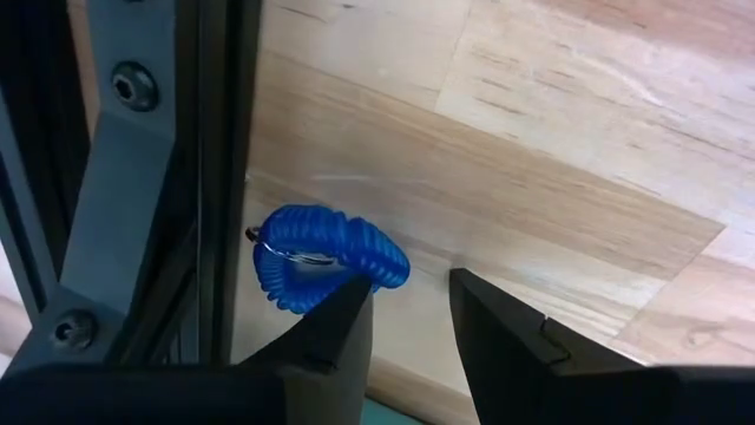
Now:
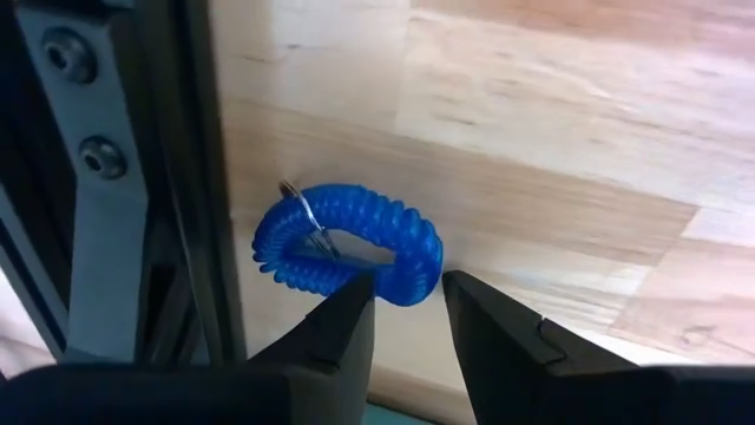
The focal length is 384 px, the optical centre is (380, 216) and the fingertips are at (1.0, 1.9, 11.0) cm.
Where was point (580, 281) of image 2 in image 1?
[592, 288]
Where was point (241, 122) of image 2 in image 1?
[276, 78]
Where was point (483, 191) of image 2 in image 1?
[513, 183]
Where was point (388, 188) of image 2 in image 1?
[418, 168]
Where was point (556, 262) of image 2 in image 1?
[571, 266]
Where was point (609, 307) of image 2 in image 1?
[616, 318]
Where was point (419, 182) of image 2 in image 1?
[450, 166]
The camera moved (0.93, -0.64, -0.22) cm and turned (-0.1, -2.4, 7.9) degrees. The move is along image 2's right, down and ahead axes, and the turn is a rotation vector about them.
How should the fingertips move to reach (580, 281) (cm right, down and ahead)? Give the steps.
In image 1: (592, 288)
Lens distortion: small
With the camera's turn undone = (592, 288) rotated by (0.1, 2.4, -7.9) degrees = (622, 257)
Parallax in x = 622 − 580 = 42 px
Pixels from centre = 622 − 380 = 242 px
Depth = (focal length × move right − pixels from centre × move ahead) ÷ parallax = (384 × 0.93 − 242 × (-0.22)) ÷ 42 = (357.12 − (-53.24)) ÷ 42 = 410.36 ÷ 42 = 9.8 cm
Right of the camera = (x − centre x) × depth ÷ focal length = (580 − 380) × 9.8 ÷ 384 = 5.1 cm
Down from the camera = (y − centre y) × depth ÷ focal length = (281 − 216) × 9.8 ÷ 384 = 1.7 cm
From the fingertips = (right, down, depth) − fingertips = (5.1, 1.7, 9.8) − (1.0, 1.9, 11.0) = (4.1, -0.2, -1.2) cm
Would closing now pinch that exact spot? maybe
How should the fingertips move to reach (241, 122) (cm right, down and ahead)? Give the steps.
In image 1: (276, 78)
Lens distortion: small
With the camera's turn undone = (276, 78) rotated by (0.1, 2.4, -7.9) degrees = (275, 93)
Parallax in x = 275 − 241 = 34 px
Pixels from centre = 275 − 380 = -105 px
Depth = (focal length × move right − pixels from centre × move ahead) ÷ parallax = (384 × 0.93 − (-105) × (-0.22)) ÷ 34 = (357.12 − 23.1) ÷ 34 = 334.02 ÷ 34 = 9.8 cm
Right of the camera = (x − centre x) × depth ÷ focal length = (241 − 380) × 9.8 ÷ 384 = -3.5 cm
Down from the camera = (y − centre y) × depth ÷ focal length = (122 − 216) × 9.8 ÷ 384 = -2.4 cm
From the fingertips = (right, down, depth) − fingertips = (-3.5, -2.4, 9.8) − (1.0, 1.9, 11.0) = (-4.5, -4.3, -1.2) cm
Would closing now pinch that exact spot? no
